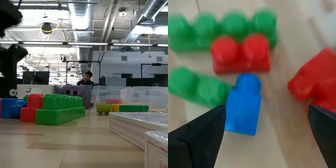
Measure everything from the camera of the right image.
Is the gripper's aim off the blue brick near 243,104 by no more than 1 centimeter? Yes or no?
No
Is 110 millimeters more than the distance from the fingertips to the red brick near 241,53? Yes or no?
Yes
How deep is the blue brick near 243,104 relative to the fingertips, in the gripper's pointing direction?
About 2.6 centimeters.
